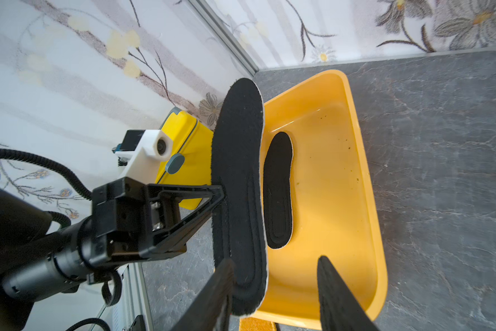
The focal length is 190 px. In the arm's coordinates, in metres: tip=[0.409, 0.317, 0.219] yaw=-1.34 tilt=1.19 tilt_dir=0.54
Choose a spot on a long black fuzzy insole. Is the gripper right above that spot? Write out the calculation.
Long black fuzzy insole: at (237, 174)
Spot straight below the gripper: (371, 293)
Error right in the image ≈ -0.071 m
Error up in the image ≈ 0.096 m
Image right, in the arm's axes = (cos(yaw), sin(yaw)) = (cos(-1.34), sin(-1.34)) = (0.229, -0.973)
Image up, in the arm's axes = (-sin(yaw), cos(yaw)) = (0.973, 0.229)
Move = error right · image right + error up · image up = -0.071 · (0.229, -0.973) + 0.096 · (0.973, 0.229) = (0.077, 0.091) m
Target = tip + move = (0.409, 0.317) + (0.077, 0.091) = (0.486, 0.408) m
Length of the move = √(0.077² + 0.091²) = 0.119 m
Lined up (within 0.02 m)? 0.119 ≥ 0.02, so no
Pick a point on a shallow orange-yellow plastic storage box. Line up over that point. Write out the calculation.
Shallow orange-yellow plastic storage box: at (353, 122)
Spot straight below the gripper: (371, 293)
Error right in the image ≈ 0.045 m, ignoring height (the point only appears left of the landing spot because of the viewpoint)
Error up in the image ≈ 0.179 m
Image right, in the arm's axes = (cos(yaw), sin(yaw)) = (cos(-1.34), sin(-1.34)) = (0.229, -0.973)
Image up, in the arm's axes = (-sin(yaw), cos(yaw)) = (0.973, 0.229)
Move = error right · image right + error up · image up = 0.045 · (0.229, -0.973) + 0.179 · (0.973, 0.229) = (0.184, -0.003) m
Target = tip + move = (0.409, 0.317) + (0.184, -0.003) = (0.593, 0.314) m
Length of the move = √(0.184² + (-0.003)²) = 0.184 m
Already lined up (within 0.02 m)? 0.184 ≥ 0.02, so no
